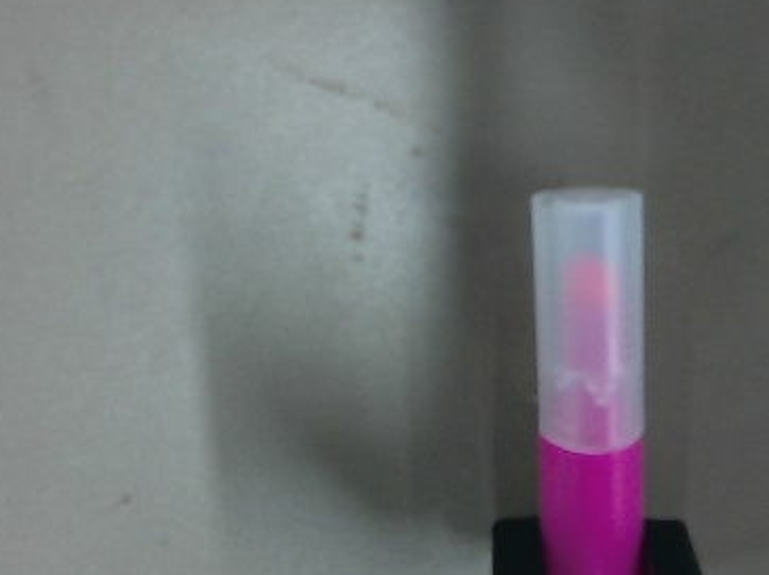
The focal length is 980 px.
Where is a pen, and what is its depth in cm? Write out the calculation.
Location: (584, 228)
Endpoints: (540, 461), (641, 461)
Apparent size = 641 - 540 = 101 px
Real size ≈ 1.4 cm
Depth = focal length * real size / apparent size = 980 * 1.4 / 101 = 13.6 cm
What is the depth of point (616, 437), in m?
0.137
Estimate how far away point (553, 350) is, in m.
0.138
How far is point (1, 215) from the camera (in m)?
0.148
